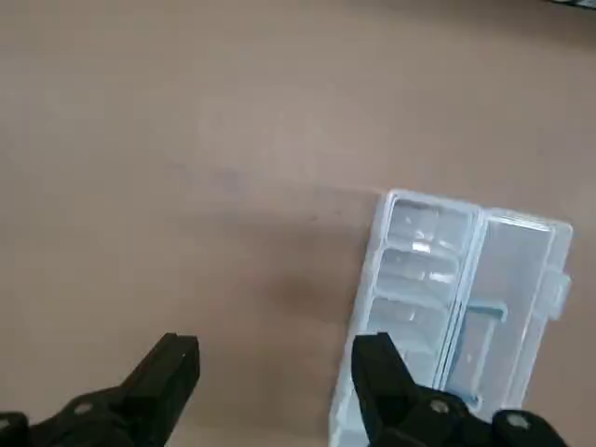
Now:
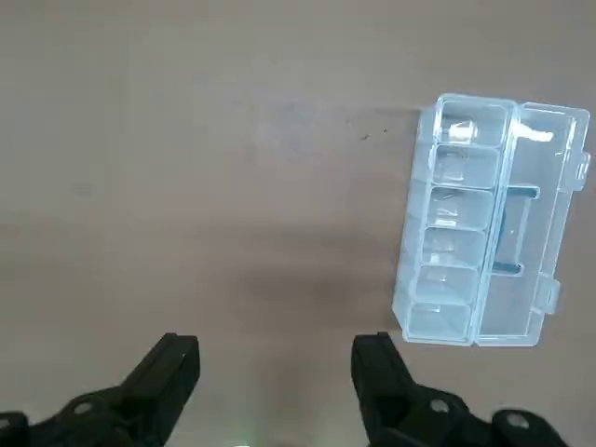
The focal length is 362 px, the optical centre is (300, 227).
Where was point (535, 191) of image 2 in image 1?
[501, 312]
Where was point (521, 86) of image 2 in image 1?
[500, 181]
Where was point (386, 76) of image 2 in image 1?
[342, 152]
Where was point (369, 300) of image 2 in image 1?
[299, 405]
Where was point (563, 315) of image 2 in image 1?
out of view
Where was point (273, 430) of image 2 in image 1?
out of view
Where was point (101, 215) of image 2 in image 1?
[2, 269]
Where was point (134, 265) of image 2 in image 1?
[33, 330]
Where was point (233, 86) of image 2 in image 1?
[166, 144]
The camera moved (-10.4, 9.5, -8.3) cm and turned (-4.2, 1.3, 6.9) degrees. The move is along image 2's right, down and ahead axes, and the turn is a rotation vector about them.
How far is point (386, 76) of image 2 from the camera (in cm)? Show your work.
Same point in image 1: (342, 152)
Lens distortion: small
Without the rotation = (342, 152) rotated by (4.2, -1.3, -6.9) degrees = (323, 120)
Shift in x = 323 - 386 = -63 px
Pixels from centre = 323 - 300 = 23 px
Depth = (focal length * move right - pixels from centre * move ahead) / shift = (362 * (-10.4) - 23 * (-8.3)) / (-63) = (-3764.8 - (-190.9)) / (-63) = -3573.9 / (-63) = 56.7 cm
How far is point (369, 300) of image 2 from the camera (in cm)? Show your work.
Same point in image 1: (299, 405)
Lens distortion: small
Without the rotation = (299, 405) rotated by (4.2, -1.3, -6.9) degrees = (310, 373)
Shift in y = 373 - 300 = 73 px
Pixels from centre = 373 - 227 = 146 px
Depth = (focal length * move down - pixels from centre * move ahead) / shift = (362 * 9.5 - 146 * (-8.3)) / 73 = (3439 - (-1211.8)) / 73 = 4650.8 / 73 = 63.7 cm
